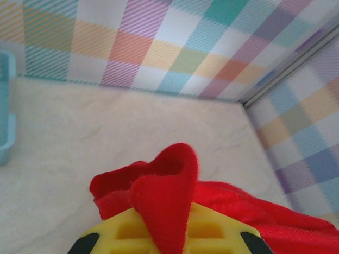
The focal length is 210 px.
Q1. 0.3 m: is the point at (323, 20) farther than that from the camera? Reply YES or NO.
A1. YES

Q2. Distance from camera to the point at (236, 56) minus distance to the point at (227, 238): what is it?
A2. approximately 0.587 m

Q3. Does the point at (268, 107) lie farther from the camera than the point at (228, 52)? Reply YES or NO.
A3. YES

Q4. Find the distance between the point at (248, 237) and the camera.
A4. approximately 0.060 m

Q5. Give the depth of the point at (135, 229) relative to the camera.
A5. approximately 0.071 m

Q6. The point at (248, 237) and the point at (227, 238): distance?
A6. approximately 0.006 m

